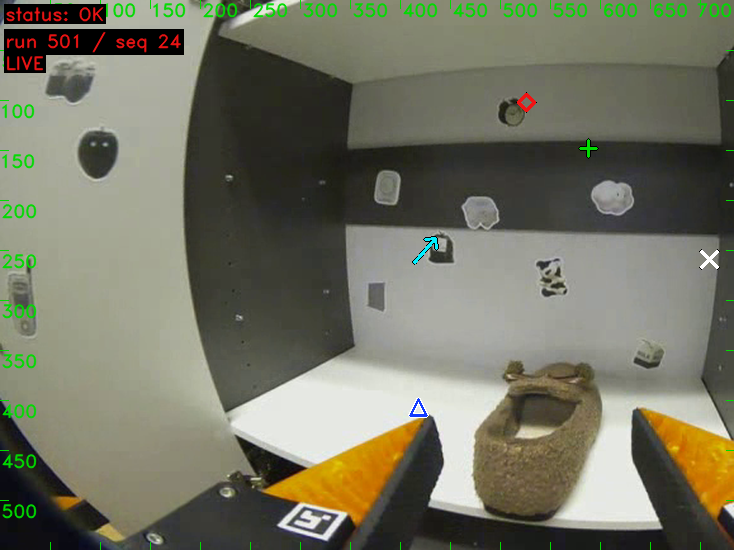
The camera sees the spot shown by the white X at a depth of 34.5 cm.
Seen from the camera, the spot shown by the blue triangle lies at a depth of 44.7 cm.
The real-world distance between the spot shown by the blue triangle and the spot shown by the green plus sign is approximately 40.4 cm.
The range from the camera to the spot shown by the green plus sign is 40.3 cm.
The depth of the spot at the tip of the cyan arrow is 54.0 cm.
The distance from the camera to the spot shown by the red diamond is 43.2 cm.
